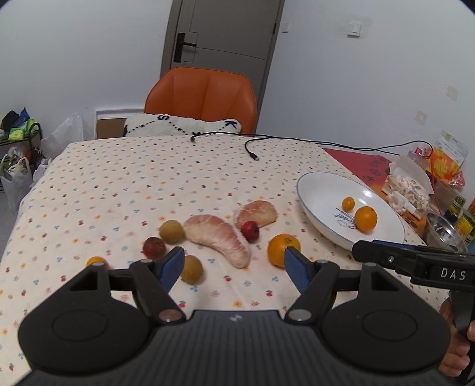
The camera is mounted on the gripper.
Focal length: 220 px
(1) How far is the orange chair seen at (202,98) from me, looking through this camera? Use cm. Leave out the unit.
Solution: 90.5
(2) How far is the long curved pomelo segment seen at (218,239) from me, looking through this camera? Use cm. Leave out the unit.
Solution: 25.0
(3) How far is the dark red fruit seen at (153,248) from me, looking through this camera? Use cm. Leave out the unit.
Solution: 21.2
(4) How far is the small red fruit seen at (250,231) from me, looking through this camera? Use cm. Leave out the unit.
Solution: 26.4
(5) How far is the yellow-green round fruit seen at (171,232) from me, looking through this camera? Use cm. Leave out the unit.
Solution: 24.0
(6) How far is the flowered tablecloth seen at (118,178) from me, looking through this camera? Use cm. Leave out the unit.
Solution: 33.4
